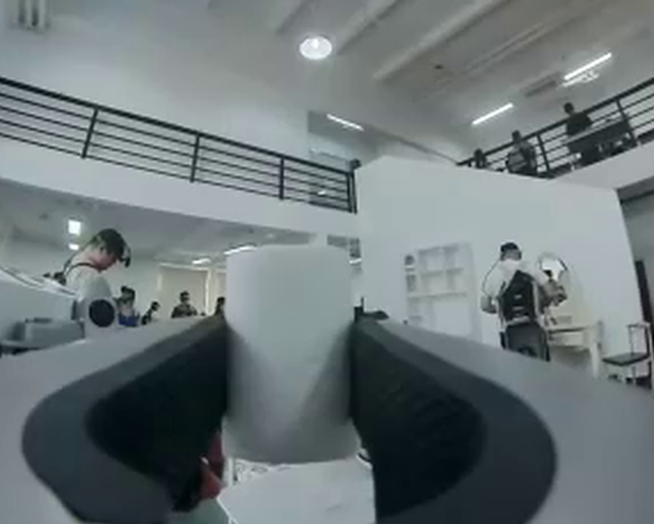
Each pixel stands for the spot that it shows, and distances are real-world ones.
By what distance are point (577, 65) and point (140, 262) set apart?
1122.0cm

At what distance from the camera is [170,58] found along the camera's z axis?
4.41 meters

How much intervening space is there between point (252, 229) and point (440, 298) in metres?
2.93

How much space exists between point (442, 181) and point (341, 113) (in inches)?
113.40

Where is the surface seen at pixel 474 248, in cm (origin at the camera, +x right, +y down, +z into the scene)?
(194.3, -11.5, 449.2)

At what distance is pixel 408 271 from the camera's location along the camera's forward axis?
5242mm

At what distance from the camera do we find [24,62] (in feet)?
10.09

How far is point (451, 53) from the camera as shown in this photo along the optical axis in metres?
6.14

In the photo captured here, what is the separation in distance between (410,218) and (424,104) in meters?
4.41

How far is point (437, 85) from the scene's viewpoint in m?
7.20

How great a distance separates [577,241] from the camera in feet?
11.64

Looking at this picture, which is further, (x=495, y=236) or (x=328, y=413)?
(x=495, y=236)

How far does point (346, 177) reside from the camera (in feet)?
21.38

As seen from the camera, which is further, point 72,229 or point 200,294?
point 200,294

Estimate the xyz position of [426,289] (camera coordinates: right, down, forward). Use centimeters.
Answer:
(139.8, 41.7, 497.5)

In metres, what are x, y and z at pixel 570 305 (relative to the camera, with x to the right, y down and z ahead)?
(2.687, 0.624, 3.598)

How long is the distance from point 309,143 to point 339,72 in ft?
5.98

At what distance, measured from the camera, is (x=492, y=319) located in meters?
4.34

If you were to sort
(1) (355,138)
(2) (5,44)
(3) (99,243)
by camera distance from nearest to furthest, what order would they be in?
(3) (99,243)
(2) (5,44)
(1) (355,138)

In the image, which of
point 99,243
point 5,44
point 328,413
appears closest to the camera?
point 328,413

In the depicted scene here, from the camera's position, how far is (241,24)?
5.16m

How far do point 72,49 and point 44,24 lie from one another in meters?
0.57
